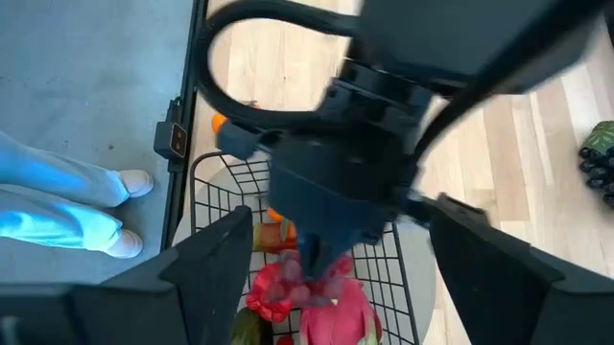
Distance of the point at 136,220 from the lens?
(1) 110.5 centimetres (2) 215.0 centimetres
1
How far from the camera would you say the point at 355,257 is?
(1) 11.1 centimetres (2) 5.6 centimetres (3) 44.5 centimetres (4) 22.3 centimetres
3
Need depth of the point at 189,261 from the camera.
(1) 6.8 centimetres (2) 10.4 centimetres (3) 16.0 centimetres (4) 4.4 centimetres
1
